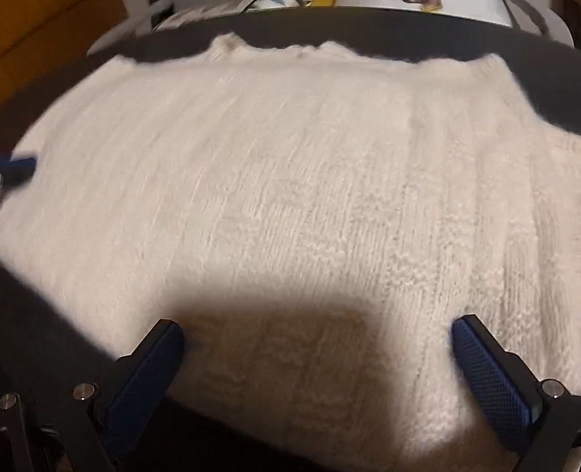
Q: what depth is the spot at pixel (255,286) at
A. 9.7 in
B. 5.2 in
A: B
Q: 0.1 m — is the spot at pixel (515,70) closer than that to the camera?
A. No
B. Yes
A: A
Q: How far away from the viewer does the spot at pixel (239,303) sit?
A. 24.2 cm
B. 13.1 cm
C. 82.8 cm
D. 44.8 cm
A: B
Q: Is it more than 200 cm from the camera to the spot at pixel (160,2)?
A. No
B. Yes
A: A
